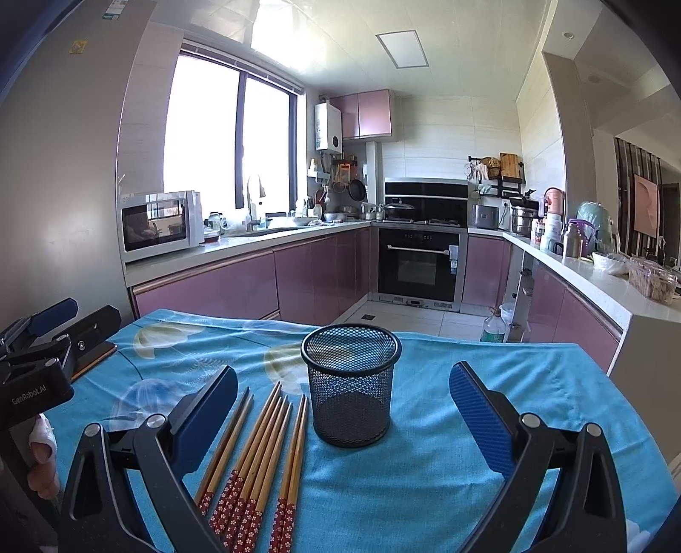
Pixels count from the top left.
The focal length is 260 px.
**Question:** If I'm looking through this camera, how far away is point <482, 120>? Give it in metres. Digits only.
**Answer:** 2.034

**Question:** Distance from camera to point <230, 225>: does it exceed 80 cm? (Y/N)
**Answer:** Y.

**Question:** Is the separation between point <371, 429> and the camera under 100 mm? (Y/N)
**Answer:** N.

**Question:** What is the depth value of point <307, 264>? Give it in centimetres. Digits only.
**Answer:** 153.2

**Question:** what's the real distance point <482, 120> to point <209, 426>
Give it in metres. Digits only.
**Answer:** 3.147

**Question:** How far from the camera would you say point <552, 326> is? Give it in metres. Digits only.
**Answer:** 0.736

